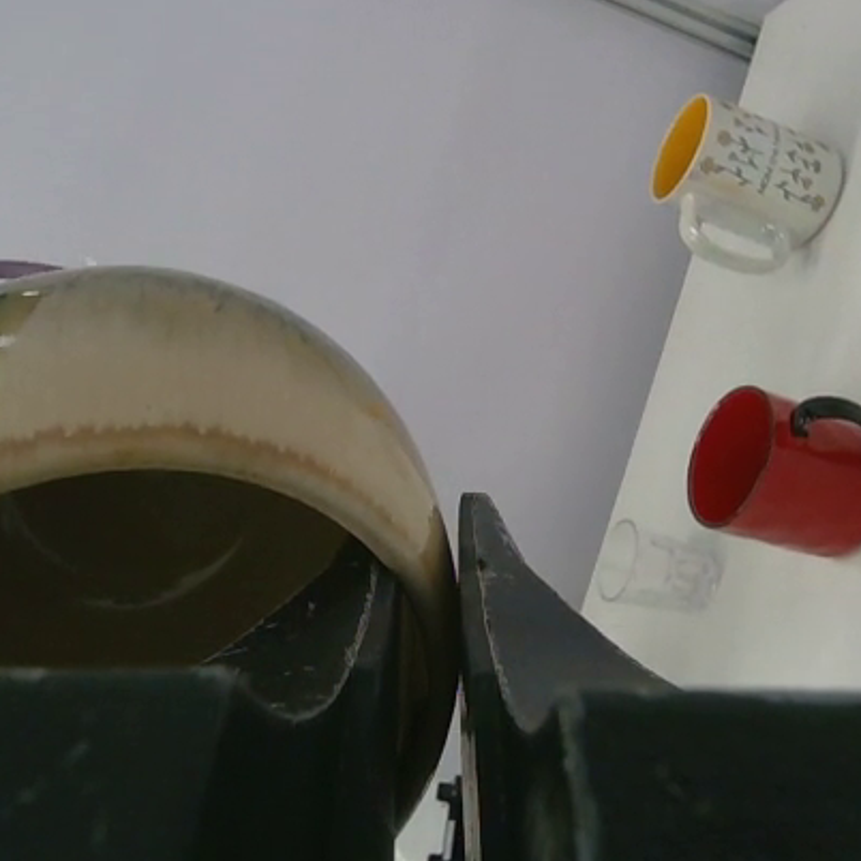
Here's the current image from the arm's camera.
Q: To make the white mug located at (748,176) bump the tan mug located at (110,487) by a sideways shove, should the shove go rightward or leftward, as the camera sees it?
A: Leftward.
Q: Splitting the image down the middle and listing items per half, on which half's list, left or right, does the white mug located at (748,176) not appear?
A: Left.
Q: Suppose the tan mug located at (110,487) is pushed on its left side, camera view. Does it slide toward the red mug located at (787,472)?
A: Yes.
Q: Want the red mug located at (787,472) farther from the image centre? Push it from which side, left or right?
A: Left.
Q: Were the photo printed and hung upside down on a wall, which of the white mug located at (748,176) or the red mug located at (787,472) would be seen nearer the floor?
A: The white mug.
